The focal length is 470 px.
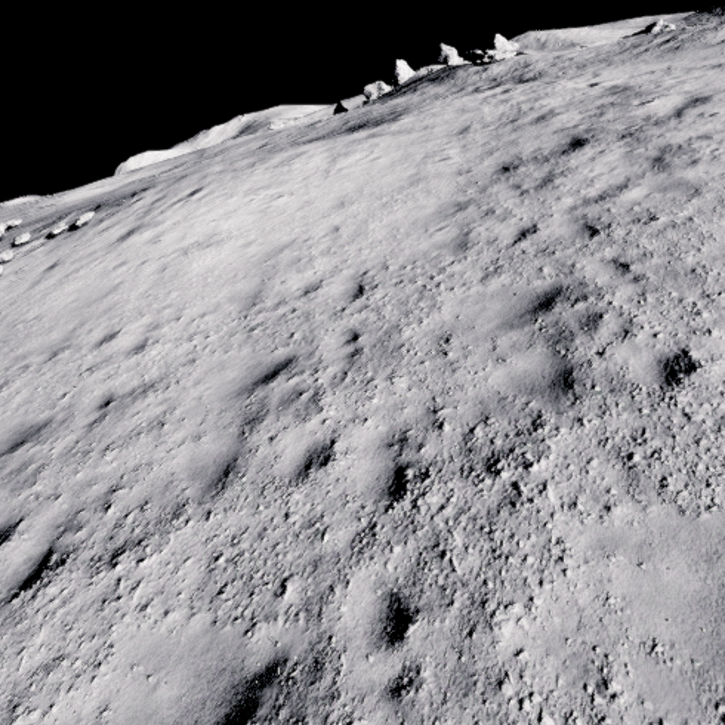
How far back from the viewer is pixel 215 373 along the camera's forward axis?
293 inches

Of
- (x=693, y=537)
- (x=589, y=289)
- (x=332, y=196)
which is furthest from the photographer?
(x=332, y=196)

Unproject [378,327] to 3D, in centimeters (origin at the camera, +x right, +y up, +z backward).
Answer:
(23, 57, -737)

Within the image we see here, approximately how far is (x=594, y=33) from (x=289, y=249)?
8170cm

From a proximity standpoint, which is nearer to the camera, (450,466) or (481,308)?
(450,466)

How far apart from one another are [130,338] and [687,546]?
8.75 metres

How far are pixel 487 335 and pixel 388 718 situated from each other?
449cm

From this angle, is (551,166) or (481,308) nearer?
(481,308)

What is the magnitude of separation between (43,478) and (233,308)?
13.4ft

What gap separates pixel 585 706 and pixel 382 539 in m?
1.90

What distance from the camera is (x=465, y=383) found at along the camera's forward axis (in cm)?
596

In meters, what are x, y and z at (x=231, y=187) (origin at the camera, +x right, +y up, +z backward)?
(-3.96, 5.31, -13.79)

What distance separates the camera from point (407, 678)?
12.1ft

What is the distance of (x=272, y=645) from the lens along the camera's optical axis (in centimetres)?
410

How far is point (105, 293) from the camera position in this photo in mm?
10526

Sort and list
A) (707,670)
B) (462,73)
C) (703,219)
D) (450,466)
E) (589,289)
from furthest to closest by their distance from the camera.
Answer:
(462,73) > (703,219) > (589,289) > (450,466) > (707,670)

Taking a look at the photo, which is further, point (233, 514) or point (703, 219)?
point (703, 219)

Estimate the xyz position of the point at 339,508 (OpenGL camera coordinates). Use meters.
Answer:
(-0.25, -1.49, -5.00)

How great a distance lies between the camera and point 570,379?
5.56 meters

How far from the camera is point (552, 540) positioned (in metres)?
4.20

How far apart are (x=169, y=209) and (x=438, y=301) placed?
9.74 metres

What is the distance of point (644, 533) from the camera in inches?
160

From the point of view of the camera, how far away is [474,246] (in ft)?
28.4
